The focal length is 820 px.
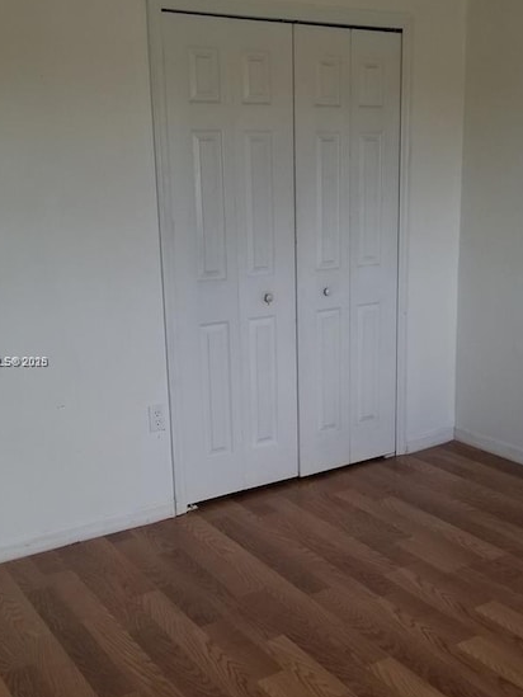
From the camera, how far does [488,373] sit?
403 centimetres

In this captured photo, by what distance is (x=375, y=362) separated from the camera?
154 inches

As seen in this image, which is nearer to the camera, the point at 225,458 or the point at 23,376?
the point at 23,376

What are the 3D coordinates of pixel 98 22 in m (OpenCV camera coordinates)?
(-0.58, -1.16, 2.95)

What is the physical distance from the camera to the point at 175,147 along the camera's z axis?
3.17 meters

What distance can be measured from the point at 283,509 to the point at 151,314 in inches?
39.6

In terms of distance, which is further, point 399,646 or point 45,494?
point 45,494

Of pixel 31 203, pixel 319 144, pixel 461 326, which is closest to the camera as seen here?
pixel 31 203

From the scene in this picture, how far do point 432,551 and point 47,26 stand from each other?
7.67 feet

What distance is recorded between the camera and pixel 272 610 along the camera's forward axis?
2677 mm

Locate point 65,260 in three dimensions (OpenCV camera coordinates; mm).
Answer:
(-716, -320, 3014)

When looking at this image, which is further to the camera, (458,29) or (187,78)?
(458,29)

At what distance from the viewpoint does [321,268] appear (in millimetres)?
3635

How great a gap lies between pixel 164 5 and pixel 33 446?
1.71 meters

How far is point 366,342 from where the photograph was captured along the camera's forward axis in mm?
3858

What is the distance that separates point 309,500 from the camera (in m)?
3.56

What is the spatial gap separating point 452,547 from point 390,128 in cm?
187

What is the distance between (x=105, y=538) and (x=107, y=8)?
6.53 ft

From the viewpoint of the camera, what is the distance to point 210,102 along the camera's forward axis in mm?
3215

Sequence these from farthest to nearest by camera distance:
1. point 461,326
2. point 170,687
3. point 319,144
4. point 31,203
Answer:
point 461,326, point 319,144, point 31,203, point 170,687

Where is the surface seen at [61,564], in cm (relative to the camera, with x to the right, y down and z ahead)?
(-74, 80, 304)

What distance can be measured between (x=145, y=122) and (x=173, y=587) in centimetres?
170

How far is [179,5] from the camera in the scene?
121 inches
